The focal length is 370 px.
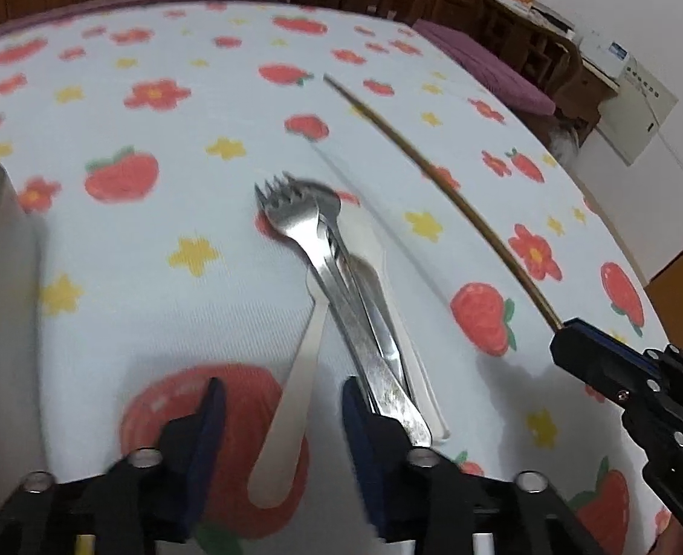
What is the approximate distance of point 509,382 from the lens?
0.641 ft

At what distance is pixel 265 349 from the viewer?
16.3 centimetres

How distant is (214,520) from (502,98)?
1057mm

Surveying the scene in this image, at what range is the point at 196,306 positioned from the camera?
16.5 centimetres

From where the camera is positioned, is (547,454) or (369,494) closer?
(369,494)

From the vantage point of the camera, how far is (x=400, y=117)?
327mm

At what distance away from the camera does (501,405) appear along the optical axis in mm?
185

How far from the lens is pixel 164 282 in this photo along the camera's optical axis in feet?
0.546

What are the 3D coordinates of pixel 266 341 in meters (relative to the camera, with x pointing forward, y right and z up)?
(0.166, -0.034, -0.030)

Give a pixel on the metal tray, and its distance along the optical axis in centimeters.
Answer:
(8, 246), 10.7 centimeters

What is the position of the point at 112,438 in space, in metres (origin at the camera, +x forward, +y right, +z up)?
(0.119, -0.091, -0.065)

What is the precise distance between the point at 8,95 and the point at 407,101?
40.6 centimetres

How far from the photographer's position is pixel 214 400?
0.330 ft

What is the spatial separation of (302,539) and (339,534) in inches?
0.63

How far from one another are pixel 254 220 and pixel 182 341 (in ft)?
0.271

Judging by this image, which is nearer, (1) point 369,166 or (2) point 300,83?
(1) point 369,166

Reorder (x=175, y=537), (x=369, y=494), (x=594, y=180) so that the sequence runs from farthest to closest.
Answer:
(x=594, y=180) → (x=369, y=494) → (x=175, y=537)

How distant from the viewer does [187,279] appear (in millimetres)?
171
